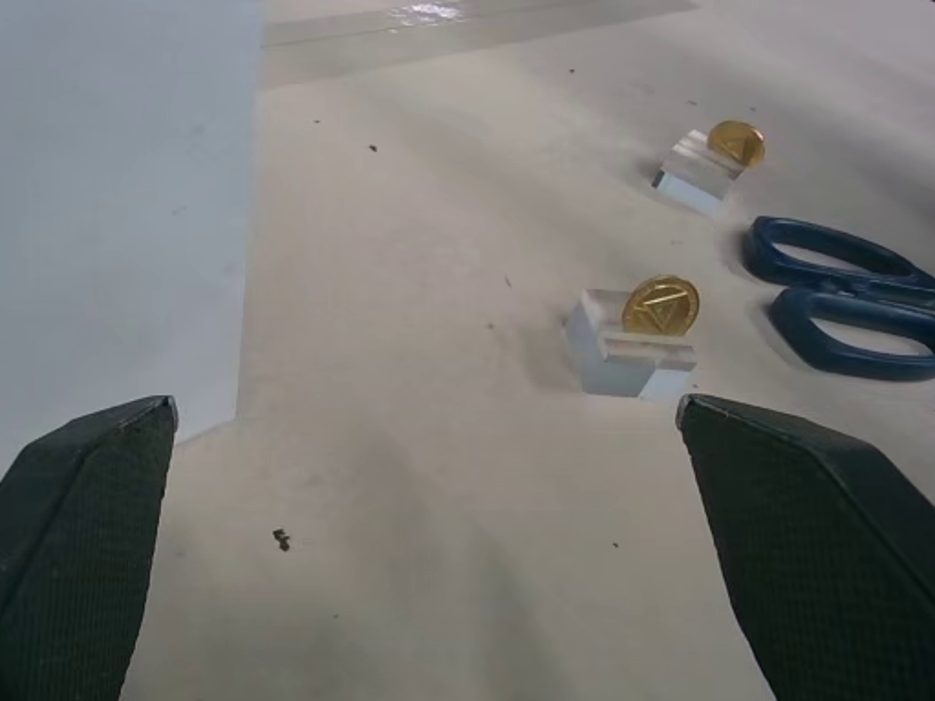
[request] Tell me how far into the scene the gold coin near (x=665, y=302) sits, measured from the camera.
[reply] 8.5 inches
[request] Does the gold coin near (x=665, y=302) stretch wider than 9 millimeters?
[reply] yes
